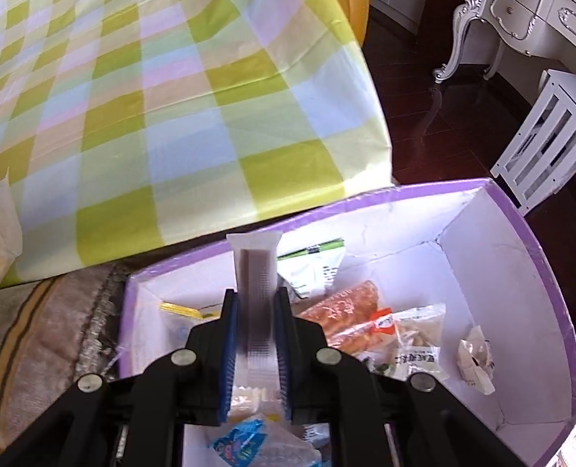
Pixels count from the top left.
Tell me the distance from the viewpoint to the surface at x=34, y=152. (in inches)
7.5 in
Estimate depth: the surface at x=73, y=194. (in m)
0.172 m
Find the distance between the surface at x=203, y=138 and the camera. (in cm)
19.5 cm
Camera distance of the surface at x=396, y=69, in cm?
126.4 cm
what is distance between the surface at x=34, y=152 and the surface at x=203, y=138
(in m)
0.160 m
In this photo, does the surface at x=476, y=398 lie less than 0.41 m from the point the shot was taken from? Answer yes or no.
Yes
